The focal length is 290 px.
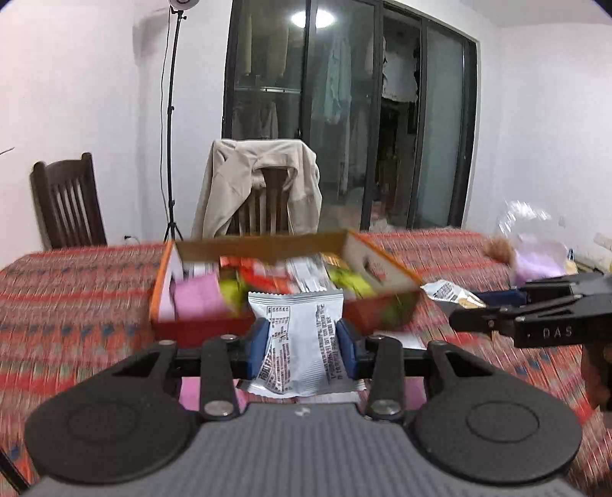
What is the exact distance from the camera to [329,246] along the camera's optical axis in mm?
525

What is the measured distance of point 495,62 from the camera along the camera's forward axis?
1.897m

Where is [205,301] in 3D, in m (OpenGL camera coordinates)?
(-0.115, -0.055, -0.321)

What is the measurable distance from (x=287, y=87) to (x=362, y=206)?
1.177 metres

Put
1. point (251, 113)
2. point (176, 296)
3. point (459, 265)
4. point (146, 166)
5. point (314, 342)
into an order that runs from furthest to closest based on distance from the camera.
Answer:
point (251, 113)
point (146, 166)
point (459, 265)
point (176, 296)
point (314, 342)

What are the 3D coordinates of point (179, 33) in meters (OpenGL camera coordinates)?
(-0.784, 1.412, -1.284)

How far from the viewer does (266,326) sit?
0.135 metres

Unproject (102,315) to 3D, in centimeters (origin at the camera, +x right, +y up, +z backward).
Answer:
(-28.5, -8.6, -32.7)

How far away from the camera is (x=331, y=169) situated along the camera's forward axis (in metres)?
2.523

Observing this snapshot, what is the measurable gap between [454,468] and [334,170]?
2639 mm

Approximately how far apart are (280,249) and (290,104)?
1861 millimetres

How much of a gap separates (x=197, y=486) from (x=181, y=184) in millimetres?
1876

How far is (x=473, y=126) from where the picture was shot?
222.0 centimetres

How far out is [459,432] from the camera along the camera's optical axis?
4.5 centimetres

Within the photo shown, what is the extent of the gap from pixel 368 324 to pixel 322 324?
0.685 feet

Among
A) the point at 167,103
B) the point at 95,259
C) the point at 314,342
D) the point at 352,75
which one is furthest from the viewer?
the point at 352,75

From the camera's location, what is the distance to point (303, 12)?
1.594 m

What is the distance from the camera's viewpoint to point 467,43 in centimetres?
187.0

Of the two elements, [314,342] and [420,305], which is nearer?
[314,342]

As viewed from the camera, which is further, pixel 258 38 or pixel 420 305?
pixel 258 38

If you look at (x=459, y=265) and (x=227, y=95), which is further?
(x=227, y=95)

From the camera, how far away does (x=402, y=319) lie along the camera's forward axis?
35.0cm

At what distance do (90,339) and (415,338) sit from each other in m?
0.413
